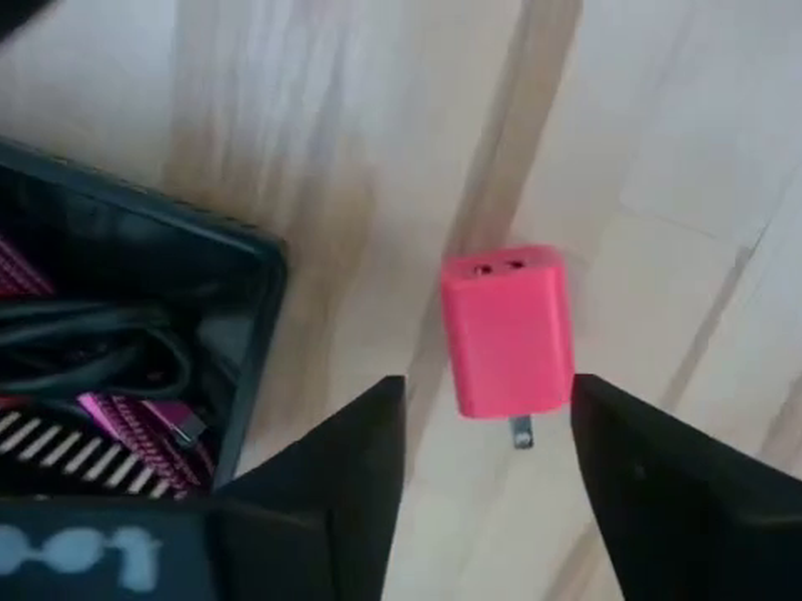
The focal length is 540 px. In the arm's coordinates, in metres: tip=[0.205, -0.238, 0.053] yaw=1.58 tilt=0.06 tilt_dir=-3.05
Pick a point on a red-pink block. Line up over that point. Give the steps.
Red-pink block: pixel (503, 328)
Going straight down, the gripper lands at: (486, 350)
Offset right in the image ≈ 0.004 m
Offset up in the image ≈ 0.006 m
Image right, in the arm's axes = (cos(yaw), sin(yaw)) = (cos(1.58), sin(1.58)) = (-0.009, 1.000)
Image up, in the arm's axes = (-sin(yaw), cos(yaw)) = (-1.000, -0.009)
Move = offset right × image right + offset up × image up = 0.004 × (-0.009, 1.000) + 0.006 × (-1.000, -0.009) = (-0.006, 0.004) m
Target = tip + move = (0.205, -0.238) + (-0.006, 0.004) = (0.199, -0.234) m
Length of the move = √((-0.006)² + 0.004²) = 0.007 m
Lined up before the move (within 0.02 m)? 0.007 < 0.02, so yes
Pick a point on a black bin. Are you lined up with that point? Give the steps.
Black bin: pixel (109, 334)
Going straight down, the gripper lands at: (486, 350)
Offset right in the image ≈ -0.096 m
Offset up in the image ≈ 0.005 m
Image right, in the arm's axes = (cos(yaw), sin(yaw)) = (cos(1.58), sin(1.58)) = (-0.009, 1.000)
Image up, in the arm's axes = (-sin(yaw), cos(yaw)) = (-1.000, -0.009)
Move = offset right × image right + offset up × image up = -0.096 × (-0.009, 1.000) + 0.005 × (-1.000, -0.009) = (-0.004, -0.096) m
Target = tip + move = (0.205, -0.238) + (-0.004, -0.096) = (0.201, -0.334) m
Length of the move = √((-0.004)² + (-0.096)²) = 0.096 m
Lined up (within 0.02 m)? 0.096 ≥ 0.02, so no
